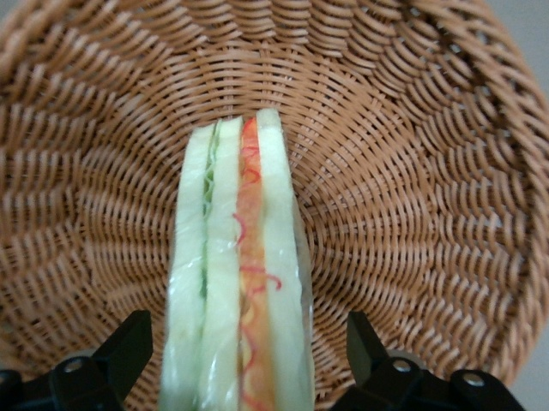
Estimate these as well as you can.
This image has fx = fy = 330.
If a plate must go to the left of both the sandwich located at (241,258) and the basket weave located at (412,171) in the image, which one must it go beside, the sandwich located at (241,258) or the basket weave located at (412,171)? the sandwich
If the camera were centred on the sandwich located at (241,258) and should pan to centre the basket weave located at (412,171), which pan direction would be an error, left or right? left
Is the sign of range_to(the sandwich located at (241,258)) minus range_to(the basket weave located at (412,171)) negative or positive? negative
